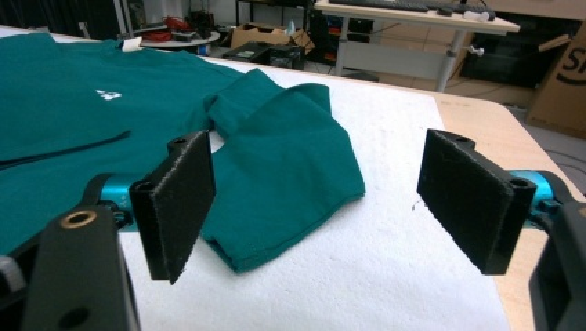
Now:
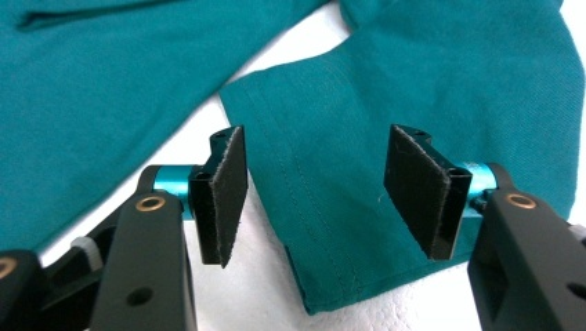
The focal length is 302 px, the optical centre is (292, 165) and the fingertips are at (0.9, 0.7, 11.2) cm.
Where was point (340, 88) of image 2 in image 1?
[227, 167]
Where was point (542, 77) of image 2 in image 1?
[328, 136]
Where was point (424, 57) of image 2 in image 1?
[270, 141]
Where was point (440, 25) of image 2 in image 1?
[273, 125]
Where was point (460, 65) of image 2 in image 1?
[289, 140]
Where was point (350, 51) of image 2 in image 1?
[228, 148]
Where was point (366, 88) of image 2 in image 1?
[243, 163]
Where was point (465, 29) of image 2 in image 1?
[286, 125]
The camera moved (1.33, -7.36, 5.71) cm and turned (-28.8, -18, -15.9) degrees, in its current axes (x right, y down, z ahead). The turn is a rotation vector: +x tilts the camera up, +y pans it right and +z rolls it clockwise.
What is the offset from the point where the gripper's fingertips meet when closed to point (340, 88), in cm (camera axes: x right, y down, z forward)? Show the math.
Same point in image 1: (227, 167)
Lens distortion: small
Corrected for the turn = (227, 167) rotated by (28.8, 18, 15.9) degrees = (347, -3)
Parallax in y = -3 - 88 = -91 px
Pixels from centre = -3 - 165 = -168 px
Depth = (focal length * move down - pixels from centre * move ahead) / parallax = (302 * (-7.36) - (-168) * 5.71) / (-91) = (-2222.72 - (-959.28)) / (-91) = -1263.44 / (-91) = 13.9 cm
Right of the camera = (x - centre x) * depth / focal length = (340 - 292) * 13.9 / 302 = 2.2 cm
Down from the camera = (y - centre y) * depth / focal length = (88 - 165) * 13.9 / 302 = -3.5 cm
Offset = (right, down, depth) - fingertips = (2.2, -3.5, 13.9) - (0.9, 0.7, 11.2) = (1.3, -4.2, 2.7) cm
Would the fingertips close on that exact spot? no
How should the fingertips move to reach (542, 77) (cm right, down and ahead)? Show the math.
Same point in image 1: (328, 136)
Lens distortion: small
Corrected for the turn = (328, 136) rotated by (28.8, 18, 15.9) degrees = (486, -22)
Parallax in y = -22 - 77 = -99 px
Pixels from centre = -22 - 165 = -187 px
Depth = (focal length * move down - pixels from centre * move ahead) / parallax = (302 * (-7.36) - (-187) * 5.71) / (-99) = (-2222.72 - (-1067.77)) / (-99) = -1154.95 / (-99) = 11.7 cm
Right of the camera = (x - centre x) * depth / focal length = (542 - 292) * 11.7 / 302 = 9.7 cm
Down from the camera = (y - centre y) * depth / focal length = (77 - 165) * 11.7 / 302 = -3.4 cm
Offset = (right, down, depth) - fingertips = (9.7, -3.4, 11.7) - (0.9, 0.7, 11.2) = (8.8, -4.1, 0.5) cm
Would the fingertips close on that exact spot? no
